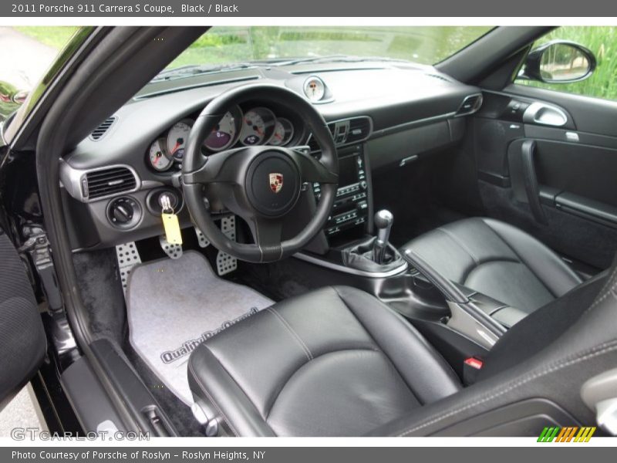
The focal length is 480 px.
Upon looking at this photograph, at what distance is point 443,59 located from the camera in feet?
8.41

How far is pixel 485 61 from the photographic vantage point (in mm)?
2373

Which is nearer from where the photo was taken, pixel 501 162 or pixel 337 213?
pixel 337 213

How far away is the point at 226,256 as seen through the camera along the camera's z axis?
2270 mm

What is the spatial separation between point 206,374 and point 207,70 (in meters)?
1.22

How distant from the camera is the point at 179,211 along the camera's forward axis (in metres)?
1.72

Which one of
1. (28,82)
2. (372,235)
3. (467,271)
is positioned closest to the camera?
(28,82)

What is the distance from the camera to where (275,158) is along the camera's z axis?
148cm

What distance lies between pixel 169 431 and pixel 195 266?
38.6 inches

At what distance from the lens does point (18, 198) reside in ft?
4.99

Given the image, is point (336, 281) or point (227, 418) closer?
point (227, 418)

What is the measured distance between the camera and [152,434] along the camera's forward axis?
129cm

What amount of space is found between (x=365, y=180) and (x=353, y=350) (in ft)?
3.33

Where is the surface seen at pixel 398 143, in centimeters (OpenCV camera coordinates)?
(44, -42, 232)

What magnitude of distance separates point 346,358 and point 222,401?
0.35 m

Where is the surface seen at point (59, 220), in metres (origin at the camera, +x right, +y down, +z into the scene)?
(-0.80, -0.04, 1.55)

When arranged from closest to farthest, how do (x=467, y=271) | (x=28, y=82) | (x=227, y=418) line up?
(x=227, y=418)
(x=28, y=82)
(x=467, y=271)

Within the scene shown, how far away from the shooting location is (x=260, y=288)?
229cm

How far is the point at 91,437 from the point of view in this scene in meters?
1.32

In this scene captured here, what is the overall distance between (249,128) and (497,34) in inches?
52.1

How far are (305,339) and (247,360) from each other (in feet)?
0.57

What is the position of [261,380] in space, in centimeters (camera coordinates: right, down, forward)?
(-12, 38, 121)

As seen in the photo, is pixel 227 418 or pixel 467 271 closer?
pixel 227 418
